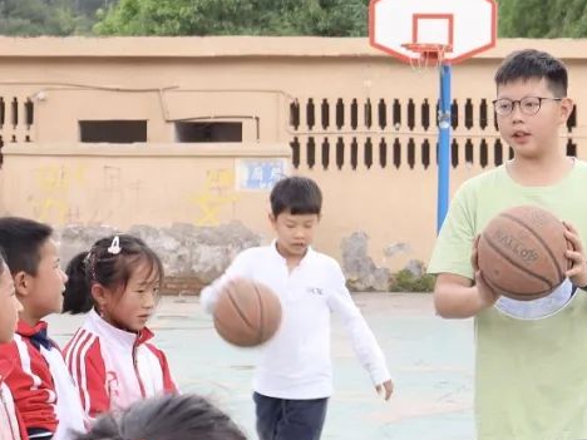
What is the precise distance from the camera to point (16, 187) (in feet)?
65.2

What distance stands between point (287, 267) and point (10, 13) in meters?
62.4

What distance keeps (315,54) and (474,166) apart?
8.36 feet

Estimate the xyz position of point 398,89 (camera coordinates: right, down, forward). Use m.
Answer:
(1.38, -1.71, 20.33)

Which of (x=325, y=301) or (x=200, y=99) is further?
(x=200, y=99)

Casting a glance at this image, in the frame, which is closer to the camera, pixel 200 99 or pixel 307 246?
pixel 307 246

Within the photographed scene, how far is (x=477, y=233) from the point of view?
15.3 feet

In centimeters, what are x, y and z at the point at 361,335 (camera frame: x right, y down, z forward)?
(28, 48, 638)

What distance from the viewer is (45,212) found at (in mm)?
19838

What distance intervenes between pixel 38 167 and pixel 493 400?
52.0 feet

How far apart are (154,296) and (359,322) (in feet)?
5.49

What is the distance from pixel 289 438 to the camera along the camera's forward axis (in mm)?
5995

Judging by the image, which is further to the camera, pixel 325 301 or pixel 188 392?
pixel 325 301

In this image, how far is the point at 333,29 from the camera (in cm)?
3642

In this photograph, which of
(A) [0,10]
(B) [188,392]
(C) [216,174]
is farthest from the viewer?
(A) [0,10]

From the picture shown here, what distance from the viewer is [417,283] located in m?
19.8

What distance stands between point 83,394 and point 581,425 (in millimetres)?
1491

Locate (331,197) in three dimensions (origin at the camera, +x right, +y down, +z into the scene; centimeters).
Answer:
(51, -30, 2044)

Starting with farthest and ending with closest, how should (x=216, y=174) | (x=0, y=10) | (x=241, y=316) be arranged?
1. (x=0, y=10)
2. (x=216, y=174)
3. (x=241, y=316)

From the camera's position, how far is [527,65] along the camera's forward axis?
459 cm

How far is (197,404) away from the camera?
7.28ft

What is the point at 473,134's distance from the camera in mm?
20289

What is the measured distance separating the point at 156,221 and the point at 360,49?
136 inches
